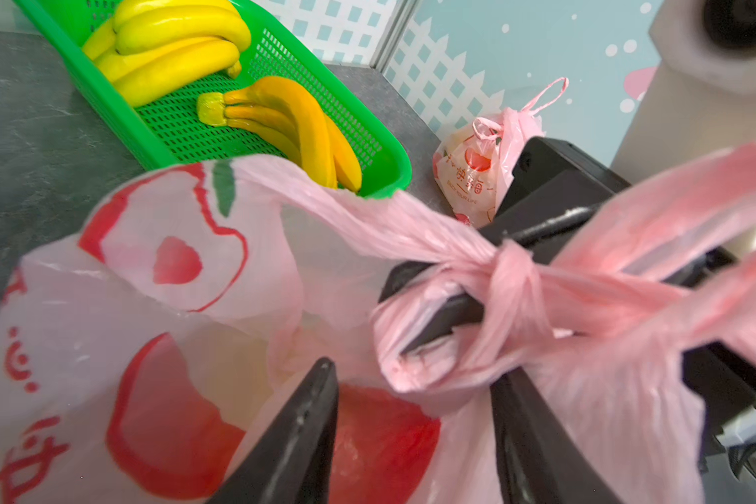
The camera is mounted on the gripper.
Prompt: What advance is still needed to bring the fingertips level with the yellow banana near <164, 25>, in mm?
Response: around 335 mm

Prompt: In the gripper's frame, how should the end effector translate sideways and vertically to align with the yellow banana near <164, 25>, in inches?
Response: left by 10.4 in and up by 3.5 in

